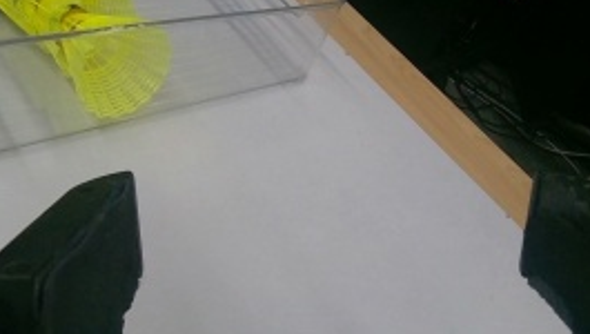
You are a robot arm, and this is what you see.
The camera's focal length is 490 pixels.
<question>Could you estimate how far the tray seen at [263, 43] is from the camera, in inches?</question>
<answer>approx. 12.8 in</answer>
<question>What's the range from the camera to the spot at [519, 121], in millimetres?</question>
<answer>approx. 1813 mm</answer>
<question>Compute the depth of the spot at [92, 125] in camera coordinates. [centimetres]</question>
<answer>approx. 29.2 cm</answer>
